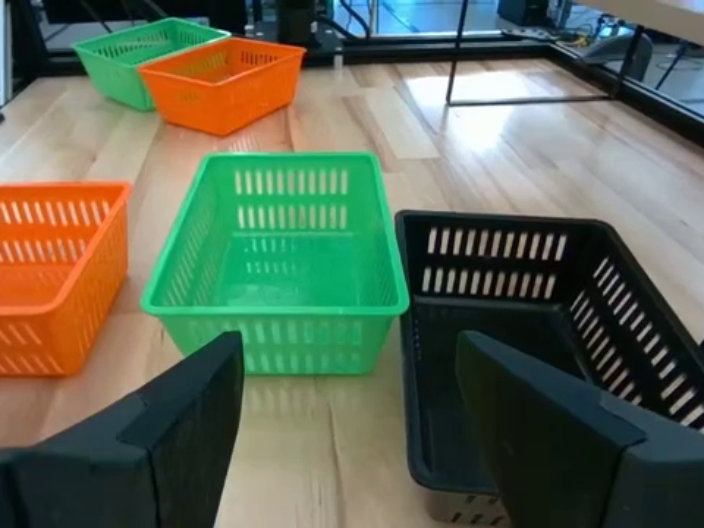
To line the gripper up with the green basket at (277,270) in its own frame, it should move 3.3 cm to the left and 5.4 cm down.
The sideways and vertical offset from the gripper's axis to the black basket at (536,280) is 11.3 cm to the right and 4.5 cm down.
